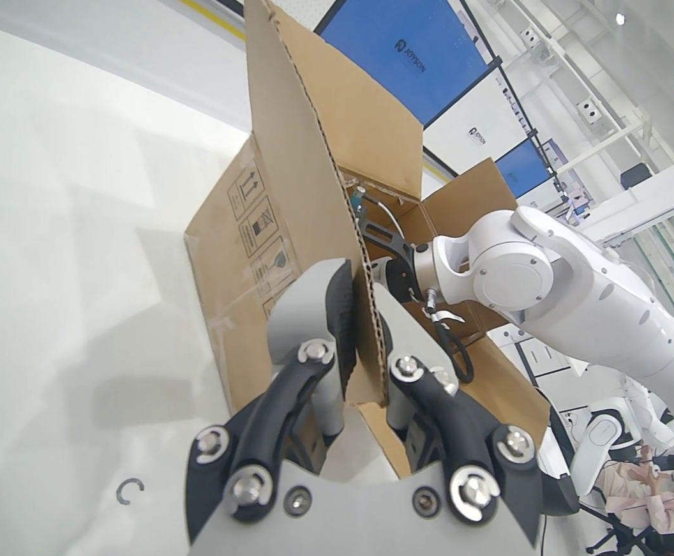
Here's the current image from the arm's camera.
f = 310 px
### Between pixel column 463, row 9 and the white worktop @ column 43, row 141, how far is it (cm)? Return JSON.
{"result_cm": 286.7}

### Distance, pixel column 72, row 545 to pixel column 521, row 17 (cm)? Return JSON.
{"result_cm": 686.1}

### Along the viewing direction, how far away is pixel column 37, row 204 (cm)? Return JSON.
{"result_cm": 28.2}

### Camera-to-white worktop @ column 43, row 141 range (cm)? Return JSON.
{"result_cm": 30.8}

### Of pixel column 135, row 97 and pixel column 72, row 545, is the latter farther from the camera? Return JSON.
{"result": false}

